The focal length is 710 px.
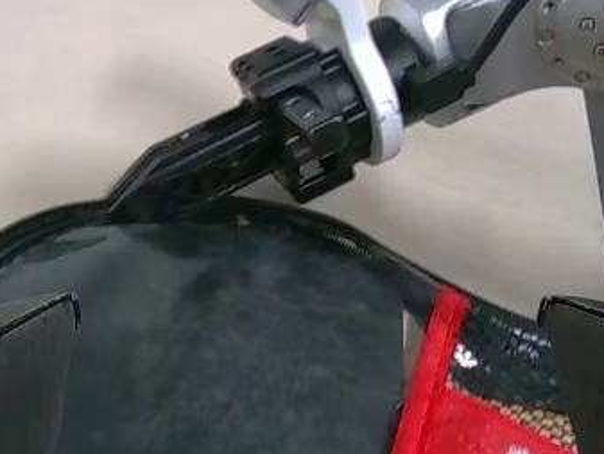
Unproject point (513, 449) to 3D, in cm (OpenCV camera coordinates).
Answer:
(7.0, 7.5, 23.7)

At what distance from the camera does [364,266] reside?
290 mm

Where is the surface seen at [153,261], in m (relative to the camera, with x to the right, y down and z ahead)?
(-0.057, 0.013, 0.266)

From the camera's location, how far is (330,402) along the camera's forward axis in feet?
0.783

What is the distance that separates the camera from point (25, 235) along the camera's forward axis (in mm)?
257

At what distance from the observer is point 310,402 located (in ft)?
0.777

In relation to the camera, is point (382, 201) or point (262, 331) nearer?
point (262, 331)

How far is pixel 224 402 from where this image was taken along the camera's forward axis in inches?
8.98

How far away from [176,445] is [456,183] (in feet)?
0.781

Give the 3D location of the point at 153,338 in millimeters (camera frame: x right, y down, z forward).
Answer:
(-52, 39, 240)

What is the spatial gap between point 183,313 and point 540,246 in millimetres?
201

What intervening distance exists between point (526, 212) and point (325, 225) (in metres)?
0.143

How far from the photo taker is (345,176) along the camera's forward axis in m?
0.297

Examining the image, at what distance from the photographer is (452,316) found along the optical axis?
0.910 ft

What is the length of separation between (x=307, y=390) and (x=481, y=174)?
0.213m

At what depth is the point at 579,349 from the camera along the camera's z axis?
3.81 inches

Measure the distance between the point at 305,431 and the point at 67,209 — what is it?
0.127m

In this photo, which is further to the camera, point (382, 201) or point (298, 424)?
point (382, 201)

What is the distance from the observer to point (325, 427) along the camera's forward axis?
0.755 ft
